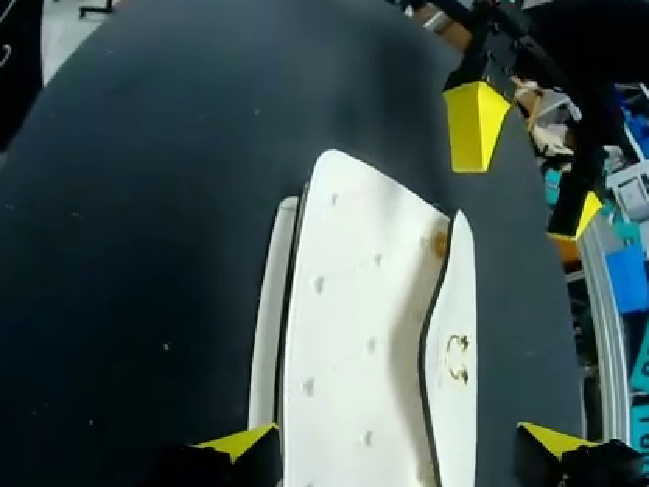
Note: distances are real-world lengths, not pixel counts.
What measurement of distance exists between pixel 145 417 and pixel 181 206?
4.83 inches

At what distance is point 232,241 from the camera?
202 mm

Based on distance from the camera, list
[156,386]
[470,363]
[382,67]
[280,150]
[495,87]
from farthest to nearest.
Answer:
[382,67] → [280,150] → [470,363] → [156,386] → [495,87]

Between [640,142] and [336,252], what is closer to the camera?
[336,252]

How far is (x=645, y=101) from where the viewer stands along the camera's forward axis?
1914 mm

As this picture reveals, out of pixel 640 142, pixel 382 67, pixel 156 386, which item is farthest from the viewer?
pixel 640 142

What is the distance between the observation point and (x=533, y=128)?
2343mm

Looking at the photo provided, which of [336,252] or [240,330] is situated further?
[240,330]

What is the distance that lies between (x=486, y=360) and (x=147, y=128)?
1.134 ft

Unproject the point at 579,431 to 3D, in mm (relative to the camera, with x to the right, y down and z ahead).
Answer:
(371, 269, 317)

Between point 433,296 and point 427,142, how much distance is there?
9.52 inches

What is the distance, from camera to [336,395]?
0.434ft

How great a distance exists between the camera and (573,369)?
14.11 inches

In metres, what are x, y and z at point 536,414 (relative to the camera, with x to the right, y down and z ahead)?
(0.234, 0.189, 0.277)

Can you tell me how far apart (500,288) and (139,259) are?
0.337m

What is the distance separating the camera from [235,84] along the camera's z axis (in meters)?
0.251

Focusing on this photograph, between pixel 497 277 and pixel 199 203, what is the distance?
0.302 metres

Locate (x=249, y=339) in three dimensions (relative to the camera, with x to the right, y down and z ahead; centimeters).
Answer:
(-4.5, 5.4, 18.2)

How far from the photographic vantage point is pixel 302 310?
0.141 meters

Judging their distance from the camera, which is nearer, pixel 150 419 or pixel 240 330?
pixel 150 419

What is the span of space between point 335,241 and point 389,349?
0.193ft

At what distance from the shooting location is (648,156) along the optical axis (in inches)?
66.64

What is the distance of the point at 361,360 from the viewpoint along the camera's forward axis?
14.4 cm
